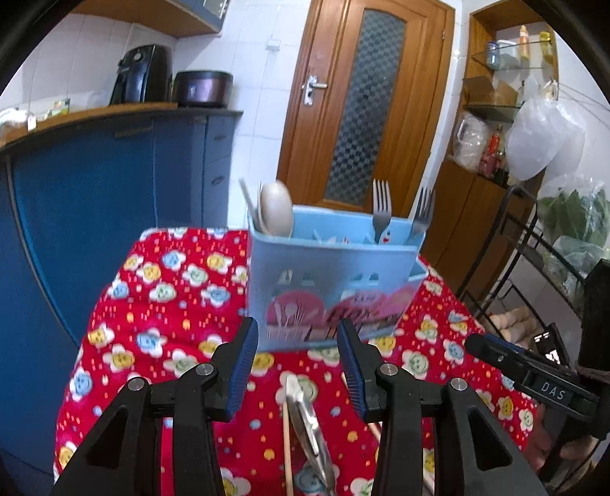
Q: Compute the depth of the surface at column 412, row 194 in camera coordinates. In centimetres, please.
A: approx. 137.5 cm
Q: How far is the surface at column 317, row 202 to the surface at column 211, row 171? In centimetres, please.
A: approx. 65.8 cm
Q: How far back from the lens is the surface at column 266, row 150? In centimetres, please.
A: approx. 131.4 cm
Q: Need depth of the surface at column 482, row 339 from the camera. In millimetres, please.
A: approx. 143 mm
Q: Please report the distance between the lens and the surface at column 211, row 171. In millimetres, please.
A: approx. 1078 mm
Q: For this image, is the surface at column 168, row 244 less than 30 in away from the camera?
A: yes
